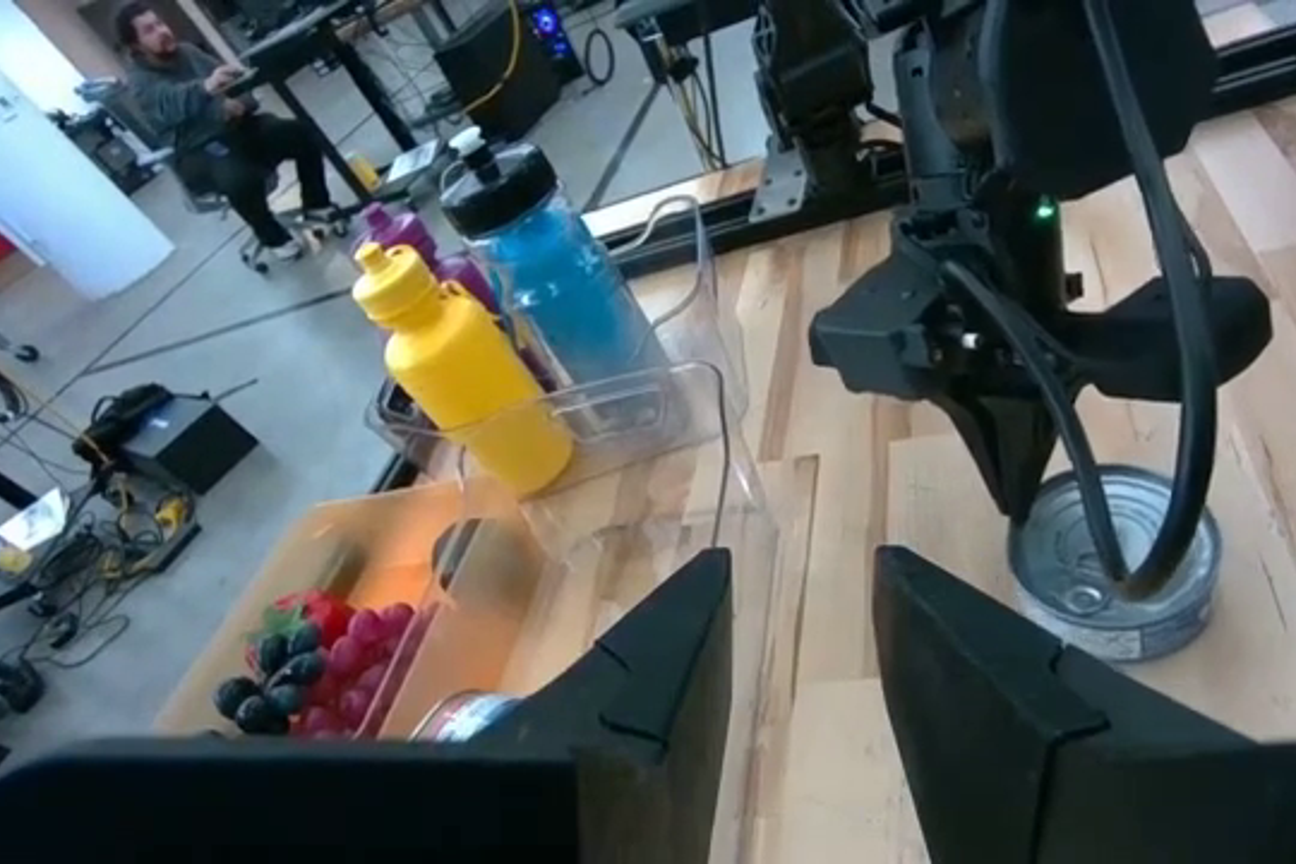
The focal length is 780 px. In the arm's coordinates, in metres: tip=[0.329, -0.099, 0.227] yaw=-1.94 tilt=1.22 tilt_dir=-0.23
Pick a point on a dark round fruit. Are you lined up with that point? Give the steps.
Dark round fruit: at (236, 687)
Spot straight below the gripper: below the image
Offset right in the image ≈ -0.370 m
Offset up in the image ≈ 0.154 m
Image right, in the arm's axes = (cos(yaw), sin(yaw)) = (cos(-1.94), sin(-1.94)) = (-0.361, -0.933)
Image up, in the arm's axes = (-sin(yaw), cos(yaw)) = (0.933, -0.361)
Move = offset right × image right + offset up × image up = -0.370 × (-0.361, -0.933) + 0.154 × (0.933, -0.361) = (0.277, 0.290) m
New position = tip + move = (0.329, -0.099) + (0.277, 0.290) = (0.606, 0.191) m
Distance to move = √(0.277² + 0.290²) = 0.401 m
Lined up (within 0.02 m)? 0.401 ≥ 0.02, so no
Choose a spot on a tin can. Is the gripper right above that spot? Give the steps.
Tin can: at (471, 709)
Spot straight below the gripper: below the image
Offset right in the image ≈ -0.200 m
Offset up in the image ≈ 0.105 m
Image right, in the arm's axes = (cos(yaw), sin(yaw)) = (cos(-1.94), sin(-1.94)) = (-0.361, -0.933)
Image up, in the arm's axes = (-sin(yaw), cos(yaw)) = (0.933, -0.361)
Move = offset right × image right + offset up × image up = -0.200 × (-0.361, -0.933) + 0.105 × (0.933, -0.361) = (0.170, 0.149) m
New position = tip + move = (0.329, -0.099) + (0.170, 0.149) = (0.499, 0.050) m
Distance to move = √(0.170² + 0.149²) = 0.226 m
Lined up (within 0.02 m)? 0.226 ≥ 0.02, so no
